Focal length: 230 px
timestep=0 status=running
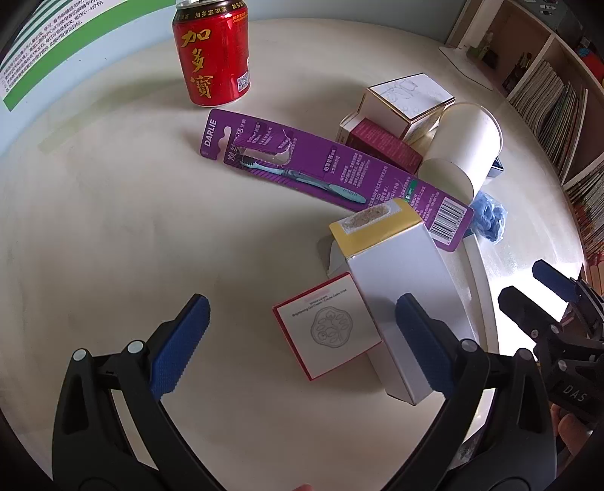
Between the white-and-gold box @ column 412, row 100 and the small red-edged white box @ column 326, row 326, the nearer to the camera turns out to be the small red-edged white box.
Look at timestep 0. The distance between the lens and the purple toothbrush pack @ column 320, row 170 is 17 centimeters.
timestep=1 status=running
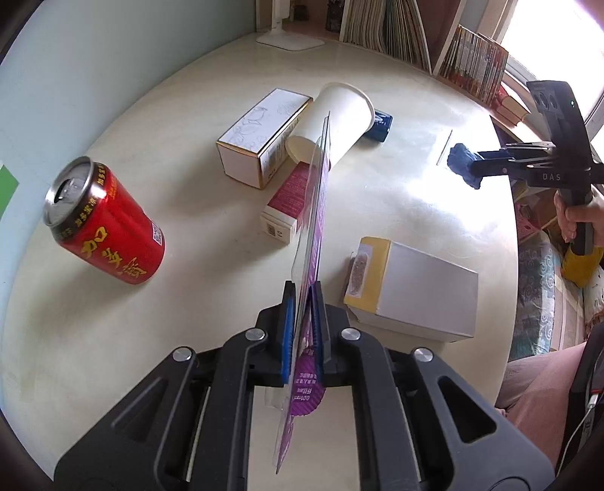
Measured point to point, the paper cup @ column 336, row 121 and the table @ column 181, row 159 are 18 centimeters apart.
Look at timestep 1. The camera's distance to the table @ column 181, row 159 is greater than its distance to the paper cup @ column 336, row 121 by 4 centimeters.
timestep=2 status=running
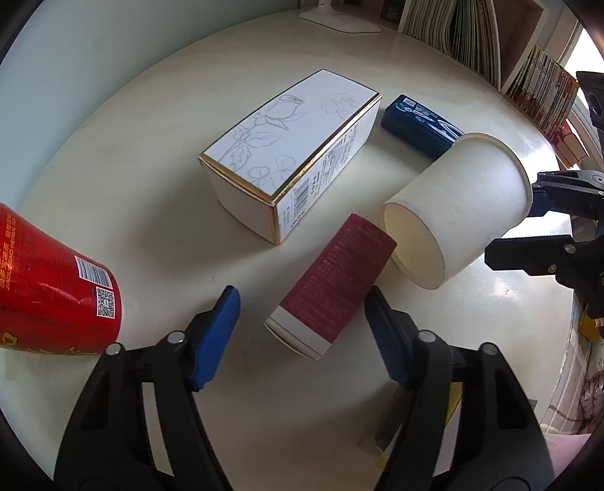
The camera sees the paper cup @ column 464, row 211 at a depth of 9 centimeters.
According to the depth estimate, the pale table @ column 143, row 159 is 16 centimeters from the camera.
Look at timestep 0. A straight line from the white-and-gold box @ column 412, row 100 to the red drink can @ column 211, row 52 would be 17 centimeters long.
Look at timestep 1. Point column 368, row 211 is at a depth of 23 centimeters.
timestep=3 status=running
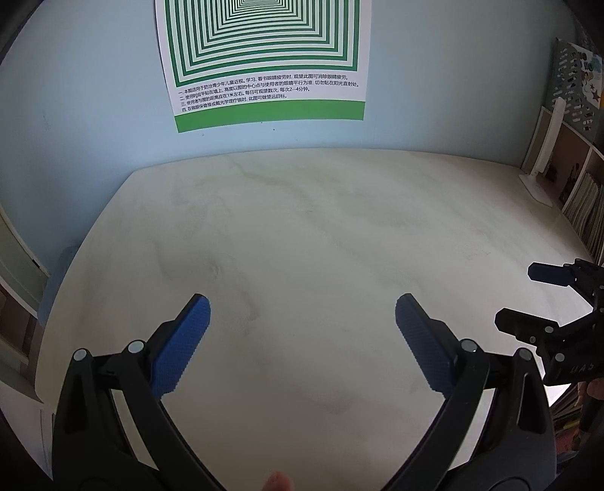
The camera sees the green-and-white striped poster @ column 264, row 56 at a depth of 42 centimeters.
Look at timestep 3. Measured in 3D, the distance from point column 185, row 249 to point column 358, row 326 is 28 centimeters.
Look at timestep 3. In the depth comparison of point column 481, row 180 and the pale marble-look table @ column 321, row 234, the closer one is the pale marble-look table @ column 321, row 234.
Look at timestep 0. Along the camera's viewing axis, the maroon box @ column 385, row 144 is 16 centimeters out.
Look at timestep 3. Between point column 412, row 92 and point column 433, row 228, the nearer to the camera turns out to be point column 433, row 228.
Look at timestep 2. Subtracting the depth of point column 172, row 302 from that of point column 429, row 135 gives 3 centimeters.
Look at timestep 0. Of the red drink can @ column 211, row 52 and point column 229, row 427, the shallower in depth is point column 229, row 427.
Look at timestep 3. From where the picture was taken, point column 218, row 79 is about 45 centimeters away.
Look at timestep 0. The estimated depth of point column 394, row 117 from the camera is 16 centimeters.
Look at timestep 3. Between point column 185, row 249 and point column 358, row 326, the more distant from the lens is point column 185, row 249.
